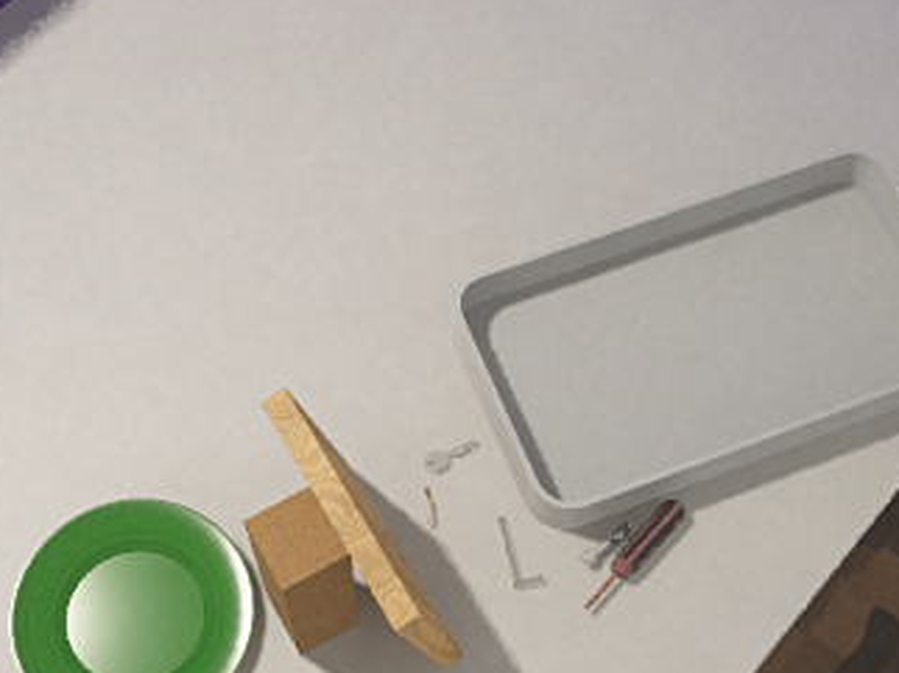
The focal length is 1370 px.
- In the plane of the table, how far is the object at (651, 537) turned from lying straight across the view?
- approximately 48°
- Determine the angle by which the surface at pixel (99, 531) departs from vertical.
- approximately 73°
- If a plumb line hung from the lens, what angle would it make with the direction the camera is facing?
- approximately 27°
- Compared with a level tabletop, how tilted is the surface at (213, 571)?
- approximately 19°
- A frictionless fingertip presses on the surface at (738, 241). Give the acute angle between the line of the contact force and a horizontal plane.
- approximately 90°
